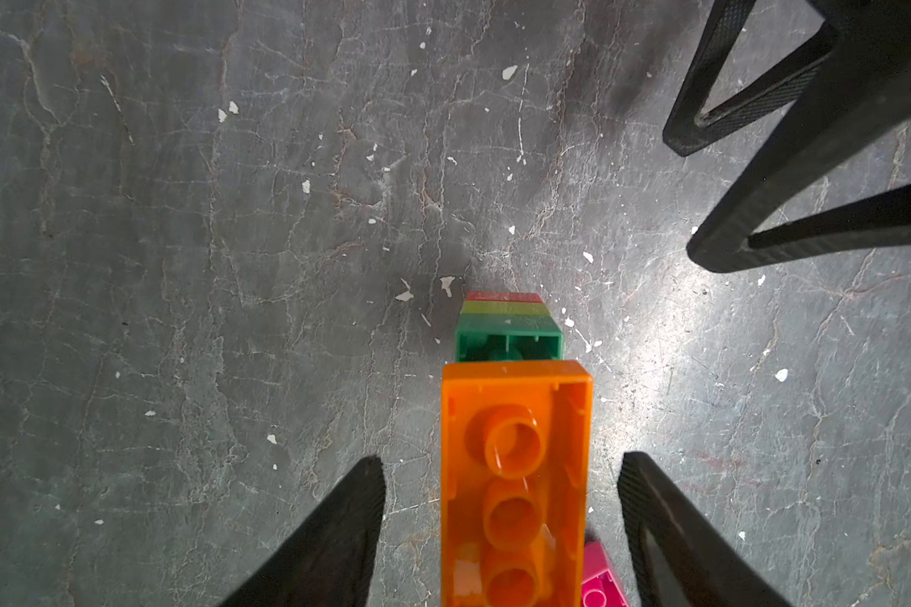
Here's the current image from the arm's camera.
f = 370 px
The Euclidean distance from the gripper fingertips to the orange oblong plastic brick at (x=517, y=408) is 2.8 cm.
